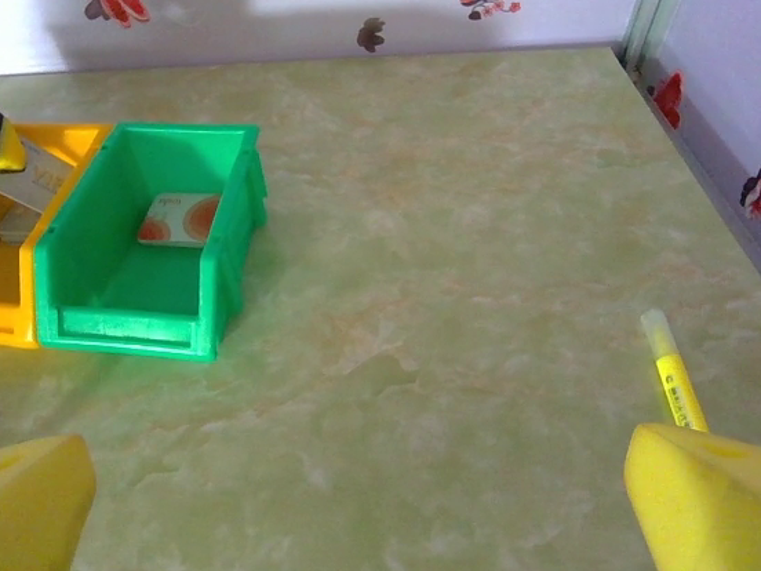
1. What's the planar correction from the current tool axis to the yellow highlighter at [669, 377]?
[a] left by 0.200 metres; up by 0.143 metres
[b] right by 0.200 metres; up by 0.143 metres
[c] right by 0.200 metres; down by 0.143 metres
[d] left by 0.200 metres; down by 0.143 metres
c
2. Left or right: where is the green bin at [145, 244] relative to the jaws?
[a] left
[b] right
a
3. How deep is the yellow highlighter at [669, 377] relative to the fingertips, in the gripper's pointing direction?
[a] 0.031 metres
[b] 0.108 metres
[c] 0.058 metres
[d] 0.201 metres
d
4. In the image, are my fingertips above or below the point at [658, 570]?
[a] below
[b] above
b
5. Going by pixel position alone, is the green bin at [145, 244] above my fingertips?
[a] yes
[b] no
a
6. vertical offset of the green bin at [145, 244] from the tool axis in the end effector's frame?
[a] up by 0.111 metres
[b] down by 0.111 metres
b
